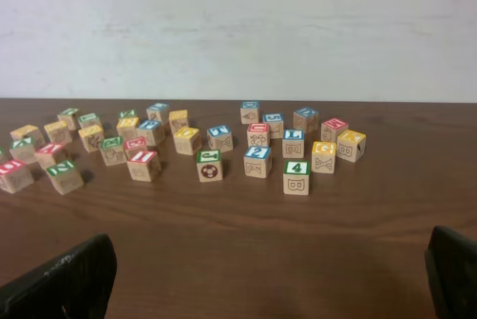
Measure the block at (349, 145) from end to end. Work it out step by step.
True size ≈ 4.0 cm
Opposite edges: (346, 159), (354, 131)
Apparent size = sqrt((354 - 346)^2 + (159 - 131)^2) = 29 px
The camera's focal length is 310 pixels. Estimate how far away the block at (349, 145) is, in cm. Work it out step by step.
Distance from the camera = focal length * true size / apparent size = 310 * 4.0 / 29 = 42.8 cm
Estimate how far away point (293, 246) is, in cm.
31.0
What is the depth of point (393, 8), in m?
0.52
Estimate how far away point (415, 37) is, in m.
0.54
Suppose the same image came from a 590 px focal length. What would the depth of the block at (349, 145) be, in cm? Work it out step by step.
Distance from the camera = focal length * true size / apparent size = 590 * 4.0 / 29 = 81.4 cm
